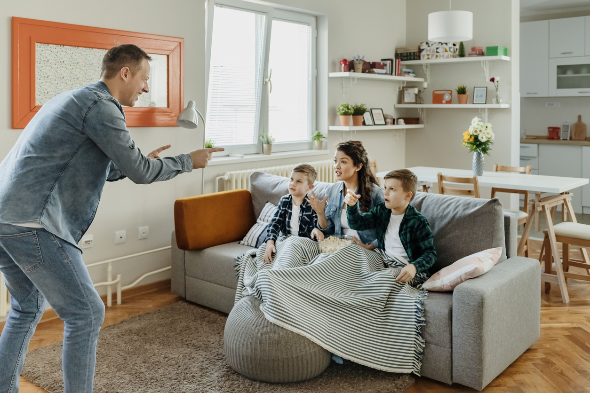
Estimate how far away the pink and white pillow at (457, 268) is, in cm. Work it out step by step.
Edge pixels: (425, 289), (501, 248)
Actual size: about 40.1 cm
Size in pixels = sqrt((501 - 425)^2 + (289 - 248)^2) = 86 px
Focal length: about 550 px
Distance from the camera = focal length * actual size / size in pixels = 550 * 40.1 / 86 = 256.5 cm
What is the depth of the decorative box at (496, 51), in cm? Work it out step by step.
Edge pixels: (486, 50), (507, 51)
Actual size: about 21.7 cm
Size in pixels = sqrt((507 - 486)^2 + (51 - 50)^2) = 21 px
Distance from the camera = focal length * actual size / size in pixels = 550 * 21.7 / 21 = 568.3 cm
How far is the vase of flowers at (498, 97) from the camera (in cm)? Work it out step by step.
Edge pixels: (494, 76), (497, 103)
Actual size: about 28.5 cm
Size in pixels = sqrt((497 - 494)^2 + (103 - 76)^2) = 27 px
Distance from the camera = focal length * actual size / size in pixels = 550 * 28.5 / 27 = 580.6 cm
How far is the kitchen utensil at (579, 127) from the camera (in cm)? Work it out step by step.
Edge pixels: (579, 114), (579, 140)
Actual size: about 32.4 cm
Size in pixels = 140 - 114 = 26 px
Distance from the camera = focal length * actual size / size in pixels = 550 * 32.4 / 26 = 685.4 cm
